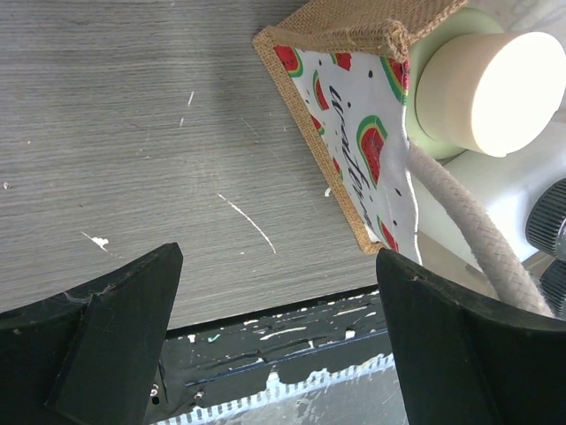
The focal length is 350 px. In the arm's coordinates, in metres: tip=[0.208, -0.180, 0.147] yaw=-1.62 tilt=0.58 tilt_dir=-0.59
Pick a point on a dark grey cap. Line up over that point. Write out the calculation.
Dark grey cap: at (545, 230)
Spot straight below the gripper: (223, 169)
Error right in the picture ~ 0.107 m
Error up in the picture ~ 0.012 m (measured parallel to the ground, though from here the point appears below the landing spot)
Picture right, in the arm's axes = (cos(yaw), sin(yaw)) = (cos(-1.62), sin(-1.62)) = (-0.049, -0.999)
Picture up, in the arm's axes = (-sin(yaw), cos(yaw)) = (0.999, -0.049)
Move = error right * picture right + error up * picture up = 0.107 * (-0.049, -0.999) + 0.012 * (0.999, -0.049) = (0.007, -0.107) m
Goal = tip + move = (0.208, -0.180) + (0.007, -0.107) = (0.215, -0.287) m
Distance to move = sqrt(0.007**2 + (-0.107)**2) = 0.107 m
Lined up before moving (within 0.02 m)? 0.107 >= 0.02, so no
